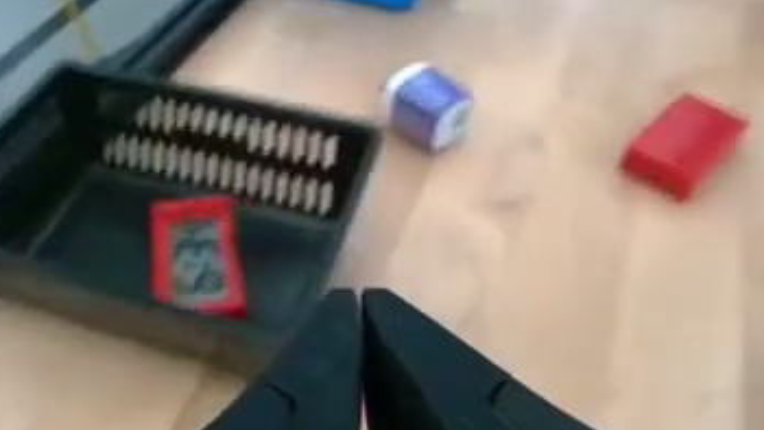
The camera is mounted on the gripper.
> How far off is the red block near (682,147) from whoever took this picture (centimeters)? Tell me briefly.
It's about 33.3 cm away.
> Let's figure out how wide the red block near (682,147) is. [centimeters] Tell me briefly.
I'd put it at 3.6 cm.
